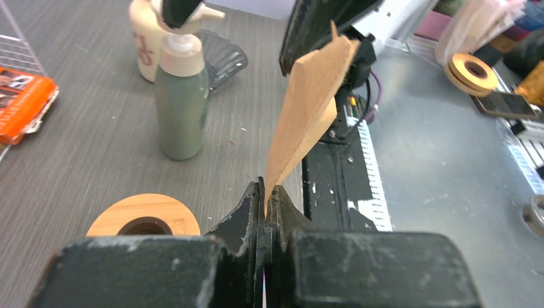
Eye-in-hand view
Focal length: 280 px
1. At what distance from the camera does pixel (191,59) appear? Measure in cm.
28.4 cm.
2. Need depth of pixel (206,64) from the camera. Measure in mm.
500 mm.
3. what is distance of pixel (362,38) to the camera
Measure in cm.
40.1 cm.
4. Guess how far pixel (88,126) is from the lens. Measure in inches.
15.4 in.
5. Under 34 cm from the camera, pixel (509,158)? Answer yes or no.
No.
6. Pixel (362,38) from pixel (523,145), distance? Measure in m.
0.507 m.
